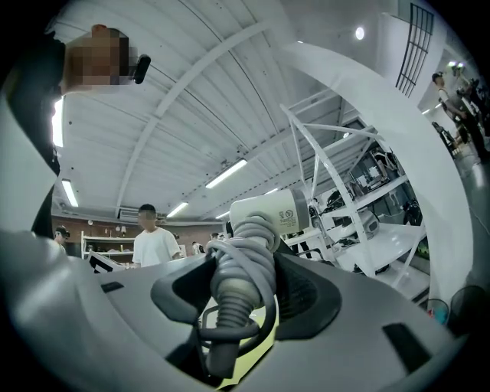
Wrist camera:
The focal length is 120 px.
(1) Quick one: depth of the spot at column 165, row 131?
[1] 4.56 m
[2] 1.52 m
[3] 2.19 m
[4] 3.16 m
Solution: 2
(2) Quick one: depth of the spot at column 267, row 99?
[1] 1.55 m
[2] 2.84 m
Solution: 1
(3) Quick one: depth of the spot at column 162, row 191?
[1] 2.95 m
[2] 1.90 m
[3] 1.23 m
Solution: 1
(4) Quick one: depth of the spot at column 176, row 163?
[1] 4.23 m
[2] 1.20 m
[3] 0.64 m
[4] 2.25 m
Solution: 4
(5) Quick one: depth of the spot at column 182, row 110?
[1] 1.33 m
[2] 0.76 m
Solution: 1
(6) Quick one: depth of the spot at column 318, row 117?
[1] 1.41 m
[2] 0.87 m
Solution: 2
